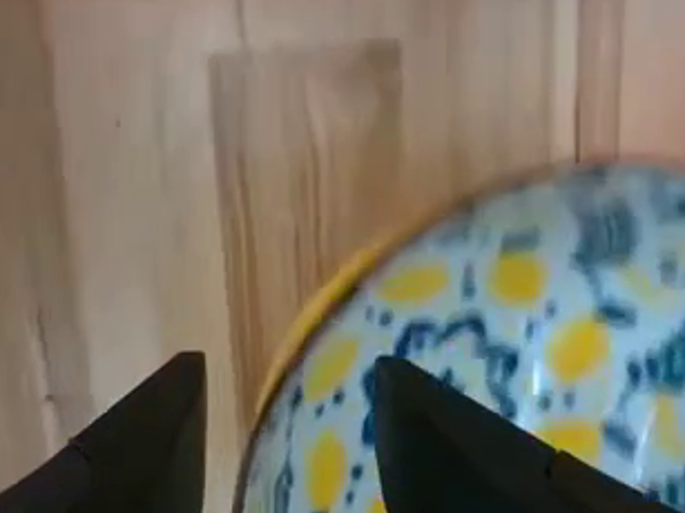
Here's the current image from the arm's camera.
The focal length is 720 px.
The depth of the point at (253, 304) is 165 mm.
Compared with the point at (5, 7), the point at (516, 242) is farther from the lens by 23 mm.
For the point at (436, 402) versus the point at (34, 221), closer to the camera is the point at (436, 402).
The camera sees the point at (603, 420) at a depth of 166 mm.
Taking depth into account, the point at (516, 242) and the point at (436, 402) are 73 mm apart.
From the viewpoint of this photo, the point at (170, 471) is 69 mm away.
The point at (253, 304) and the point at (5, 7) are 81 mm apart.
